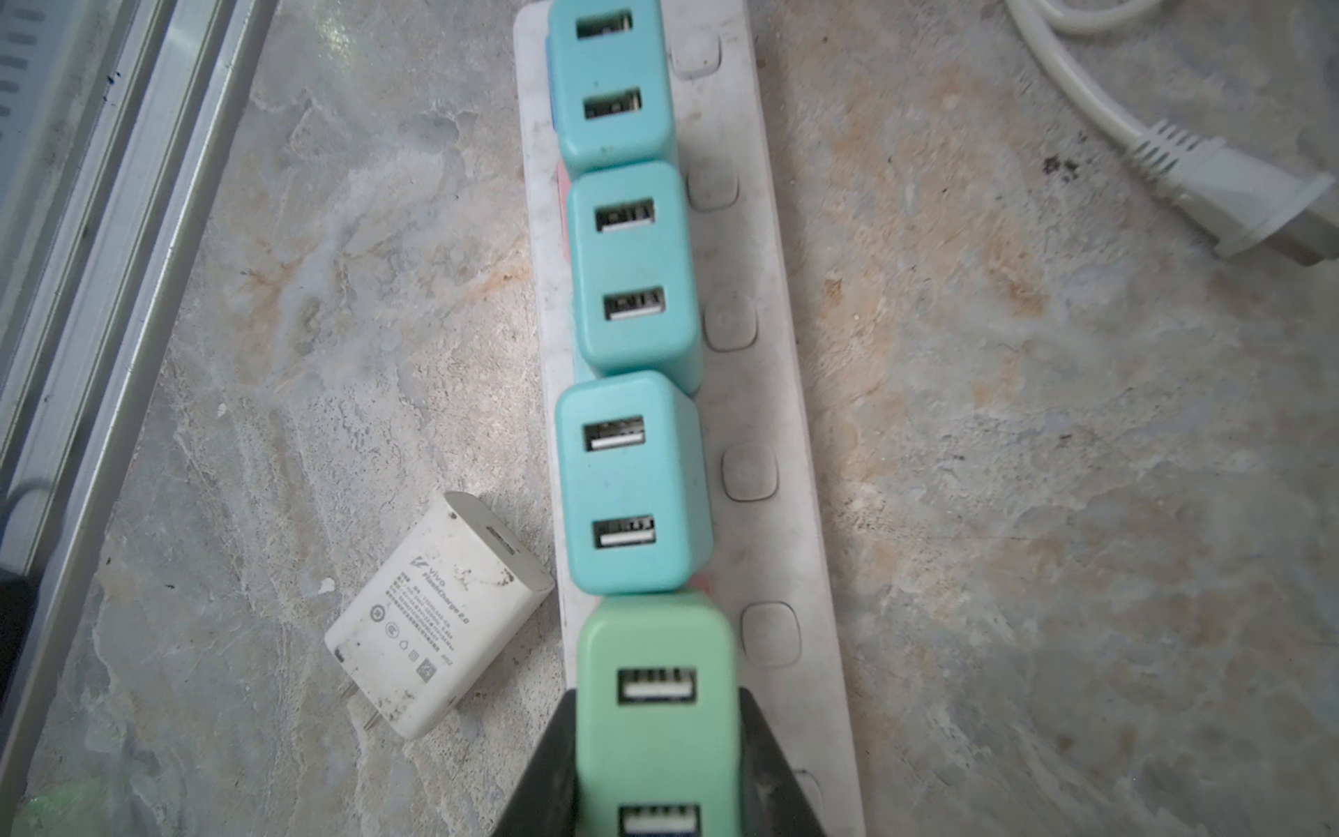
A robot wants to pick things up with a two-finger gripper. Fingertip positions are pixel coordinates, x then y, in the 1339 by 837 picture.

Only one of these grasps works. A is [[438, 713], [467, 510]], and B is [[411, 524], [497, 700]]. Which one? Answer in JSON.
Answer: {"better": "B", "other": "too_narrow"}

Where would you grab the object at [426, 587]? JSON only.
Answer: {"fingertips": [[395, 536], [523, 679]]}

